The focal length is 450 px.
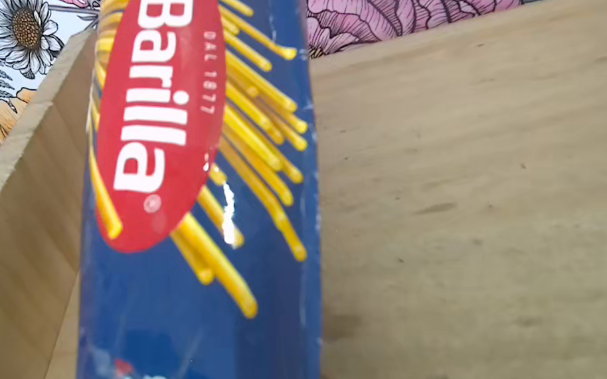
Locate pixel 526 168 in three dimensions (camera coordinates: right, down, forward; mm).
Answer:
(71, -8, 178)

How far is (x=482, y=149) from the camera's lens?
0.616 feet

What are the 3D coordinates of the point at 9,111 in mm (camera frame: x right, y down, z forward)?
(-410, -102, 541)

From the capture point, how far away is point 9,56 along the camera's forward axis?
48.2 centimetres

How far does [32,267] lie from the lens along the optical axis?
0.457ft

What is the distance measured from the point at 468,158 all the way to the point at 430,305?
0.062m

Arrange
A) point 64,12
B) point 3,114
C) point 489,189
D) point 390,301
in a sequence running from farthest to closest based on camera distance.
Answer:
1. point 3,114
2. point 64,12
3. point 489,189
4. point 390,301

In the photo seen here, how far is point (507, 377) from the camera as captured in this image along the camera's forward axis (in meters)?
0.131

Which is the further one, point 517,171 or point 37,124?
point 517,171

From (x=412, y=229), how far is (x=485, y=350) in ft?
0.136

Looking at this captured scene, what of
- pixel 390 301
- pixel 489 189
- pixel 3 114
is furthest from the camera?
pixel 3 114

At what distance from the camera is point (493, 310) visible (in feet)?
0.470

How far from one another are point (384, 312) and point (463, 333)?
2.0 cm

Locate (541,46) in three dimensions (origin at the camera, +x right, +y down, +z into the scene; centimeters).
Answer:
(9.7, -5.9, 22.6)

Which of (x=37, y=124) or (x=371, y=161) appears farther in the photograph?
(x=371, y=161)

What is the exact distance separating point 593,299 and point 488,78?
101 mm

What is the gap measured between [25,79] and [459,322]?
0.563 m

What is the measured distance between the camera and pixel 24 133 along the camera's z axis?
15.0 centimetres

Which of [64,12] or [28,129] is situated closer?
[28,129]

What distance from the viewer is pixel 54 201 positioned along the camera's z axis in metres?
0.157

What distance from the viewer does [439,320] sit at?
142 millimetres

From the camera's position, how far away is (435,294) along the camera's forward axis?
0.486 ft

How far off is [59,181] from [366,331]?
123mm
